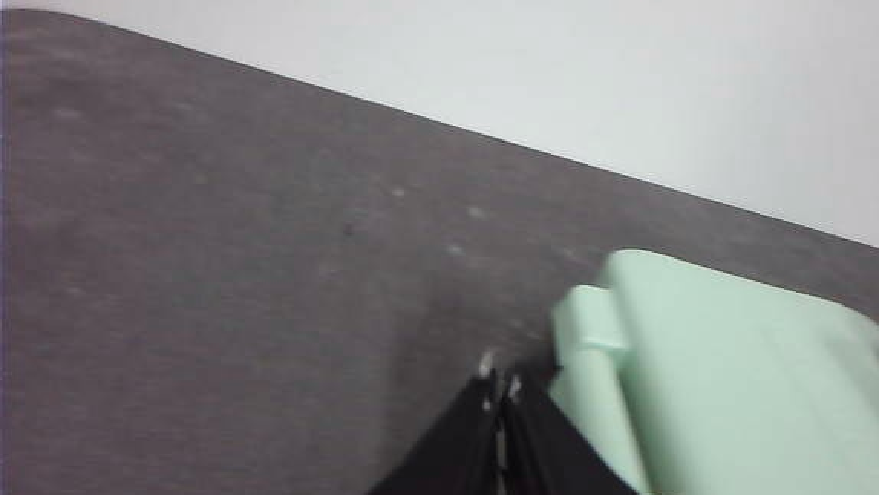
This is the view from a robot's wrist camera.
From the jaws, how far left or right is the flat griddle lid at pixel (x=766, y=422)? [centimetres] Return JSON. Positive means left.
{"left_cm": -10.0}
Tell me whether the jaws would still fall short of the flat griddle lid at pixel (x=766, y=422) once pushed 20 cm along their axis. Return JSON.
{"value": false}
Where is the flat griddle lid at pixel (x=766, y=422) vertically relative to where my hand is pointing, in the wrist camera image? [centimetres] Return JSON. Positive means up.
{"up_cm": -9.4}
